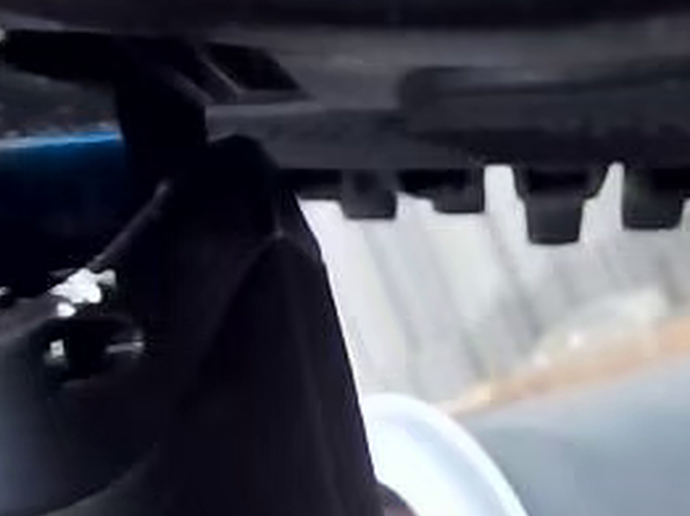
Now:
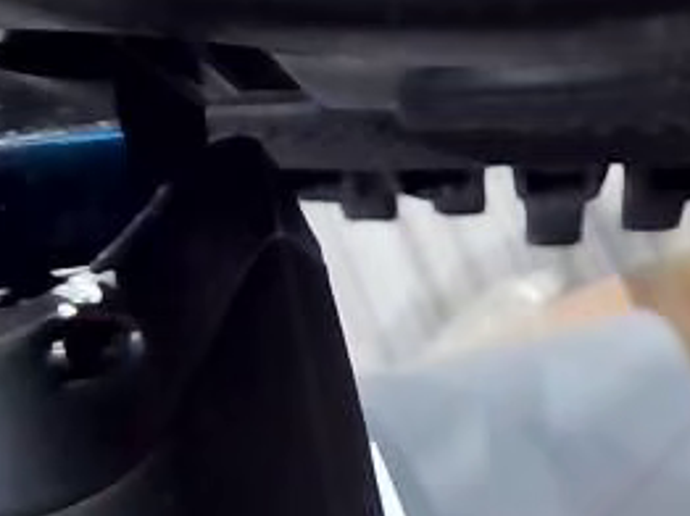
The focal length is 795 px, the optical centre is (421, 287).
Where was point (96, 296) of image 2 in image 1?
on the gripper
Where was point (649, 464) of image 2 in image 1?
out of view
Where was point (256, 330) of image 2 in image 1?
on the gripper
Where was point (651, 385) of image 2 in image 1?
out of view
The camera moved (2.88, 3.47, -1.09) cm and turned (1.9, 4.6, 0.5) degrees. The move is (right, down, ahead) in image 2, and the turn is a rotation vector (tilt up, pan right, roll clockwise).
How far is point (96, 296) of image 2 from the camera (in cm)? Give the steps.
In image 1: it moves with the camera, so can't triangulate
Depth: about 4.8 cm
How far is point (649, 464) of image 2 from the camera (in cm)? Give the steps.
In image 1: out of view, so can't triangulate
Depth: about 47.5 cm
